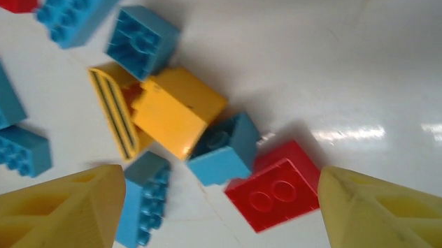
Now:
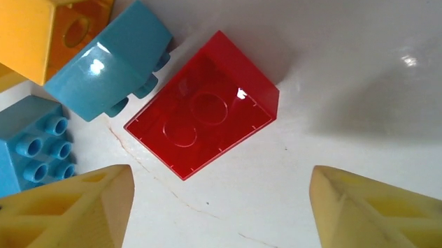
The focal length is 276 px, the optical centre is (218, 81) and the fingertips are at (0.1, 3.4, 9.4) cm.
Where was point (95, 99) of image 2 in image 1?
[216, 176]
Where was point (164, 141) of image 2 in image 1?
[249, 206]
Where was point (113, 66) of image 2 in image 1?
[234, 162]
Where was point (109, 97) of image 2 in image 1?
[224, 176]
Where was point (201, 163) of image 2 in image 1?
[272, 224]
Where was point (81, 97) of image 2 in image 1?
[206, 173]
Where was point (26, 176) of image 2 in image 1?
[143, 210]
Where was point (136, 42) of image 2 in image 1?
[245, 146]
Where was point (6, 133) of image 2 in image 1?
[140, 180]
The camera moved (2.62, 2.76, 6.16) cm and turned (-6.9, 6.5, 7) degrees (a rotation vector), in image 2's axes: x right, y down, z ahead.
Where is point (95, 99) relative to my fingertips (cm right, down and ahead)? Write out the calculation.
In image 1: (216, 176)
Lens distortion: small
Corrected for the turn = (216, 176) rotated by (6.9, -6.5, -7) degrees = (194, 142)
Disparity in x = 194 - 95 = 99 px
Pixels from centre = 194 - 218 = -24 px
Depth = (focal length * move right - pixels from centre * move ahead) / disparity = (276 * 2.62 - (-24) * 6.16) / 99 = (723.12 - (-147.84)) / 99 = 870.96 / 99 = 8.8 cm
Right of the camera = (x - centre x) * depth / focal length = (95 - 218) * 8.8 / 276 = -3.9 cm
Down from the camera = (y - centre y) * depth / focal length = (99 - 81) * 8.8 / 276 = 0.6 cm
Offset = (right, down, depth) - fingertips = (-3.9, 0.6, 8.8) - (0.1, 3.4, 9.4) = (-4.0, -2.8, -0.6) cm
If I closed now, would that point be between the fingertips? no
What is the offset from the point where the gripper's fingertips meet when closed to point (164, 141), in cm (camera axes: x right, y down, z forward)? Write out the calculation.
In image 1: (249, 206)
Lens distortion: small
Corrected for the turn = (249, 206) rotated by (6.9, -6.5, -7) degrees = (229, 164)
Disparity in x = 229 - 164 = 65 px
Pixels from centre = 229 - 218 = 11 px
Depth = (focal length * move right - pixels from centre * move ahead) / disparity = (276 * 2.62 - 11 * 6.16) / 65 = (723.12 - 67.76) / 65 = 655.36 / 65 = 10.1 cm
Right of the camera = (x - centre x) * depth / focal length = (164 - 218) * 10.1 / 276 = -2.0 cm
Down from the camera = (y - centre y) * depth / focal length = (141 - 81) * 10.1 / 276 = 2.2 cm
Offset = (right, down, depth) - fingertips = (-2.0, 2.2, 10.1) - (0.1, 3.4, 9.4) = (-2.1, -1.2, 0.7) cm
If I closed now, would that point be between the fingertips? maybe
